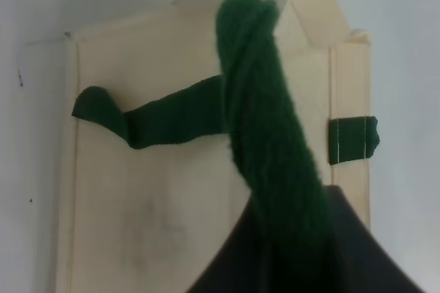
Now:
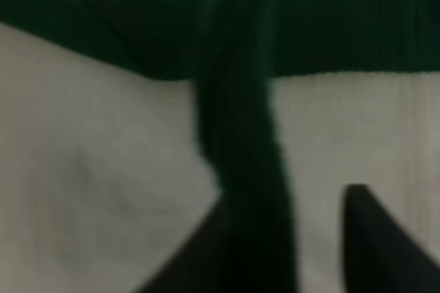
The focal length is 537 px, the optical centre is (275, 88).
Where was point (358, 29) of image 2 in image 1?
[340, 145]
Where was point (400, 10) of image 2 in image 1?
[365, 135]
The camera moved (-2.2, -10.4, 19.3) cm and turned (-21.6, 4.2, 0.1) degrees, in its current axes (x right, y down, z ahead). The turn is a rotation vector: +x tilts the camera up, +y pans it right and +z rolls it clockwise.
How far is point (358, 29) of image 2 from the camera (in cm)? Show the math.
In image 1: (340, 145)
Lens distortion: small
Corrected for the turn = (340, 145) rotated by (21.6, -4.2, -0.1) degrees = (301, -61)
Shift in y = -61 - 29 = -90 px
Pixels from centre = -61 - 88 = -149 px
Depth = (focal length * move down - pixels from centre * move ahead) / shift = (537 * (-10.4) - (-149) * 19.3) / (-90) = (-5584.8 - (-2875.7)) / (-90) = -2709.1 / (-90) = 30.1 cm
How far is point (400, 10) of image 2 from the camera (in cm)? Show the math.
In image 1: (365, 135)
Lens distortion: small
Corrected for the turn = (365, 135) rotated by (21.6, -4.2, -0.1) degrees = (327, -72)
Shift in y = -72 - 10 = -82 px
Pixels from centre = -72 - 88 = -160 px
Depth = (focal length * move down - pixels from centre * move ahead) / shift = (537 * (-10.4) - (-160) * 19.3) / (-82) = (-5584.8 - (-3088)) / (-82) = -2496.8 / (-82) = 30.4 cm
